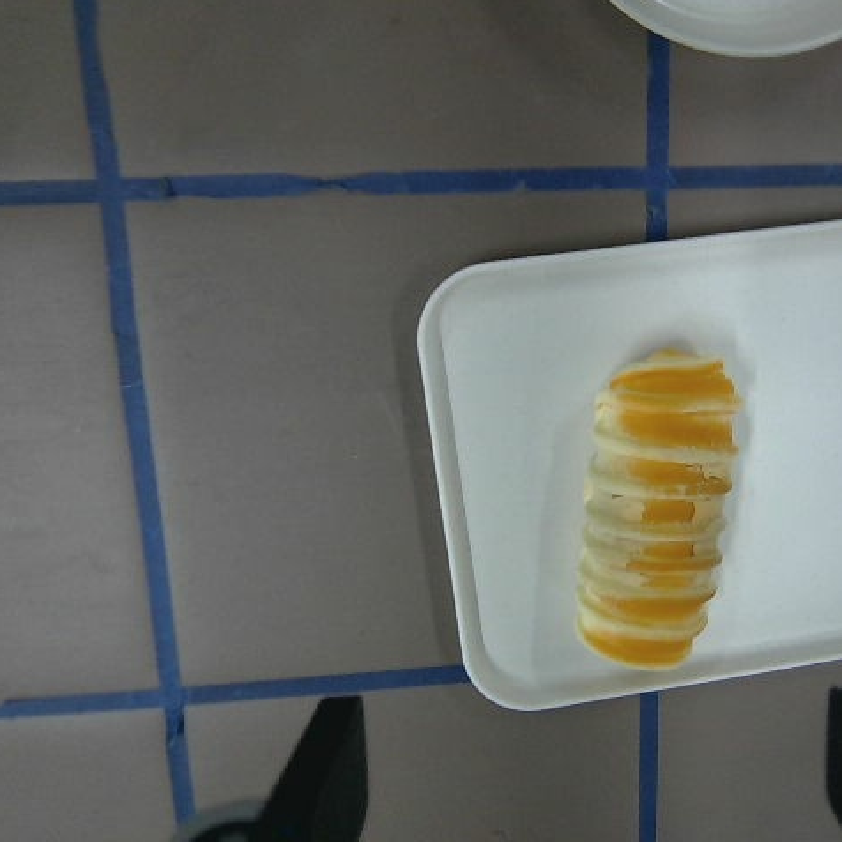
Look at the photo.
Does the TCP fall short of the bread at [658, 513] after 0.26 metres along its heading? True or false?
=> False.
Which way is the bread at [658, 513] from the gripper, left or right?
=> right
